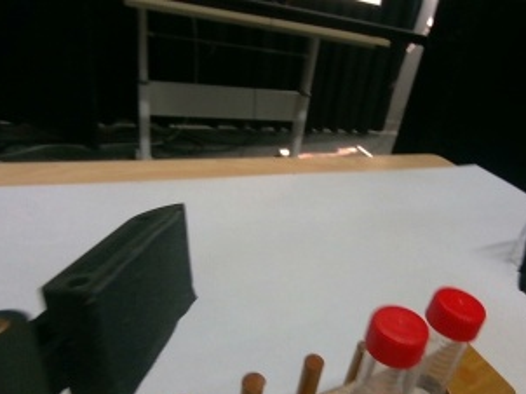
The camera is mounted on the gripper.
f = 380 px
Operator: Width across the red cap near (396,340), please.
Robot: 1.9 centimeters
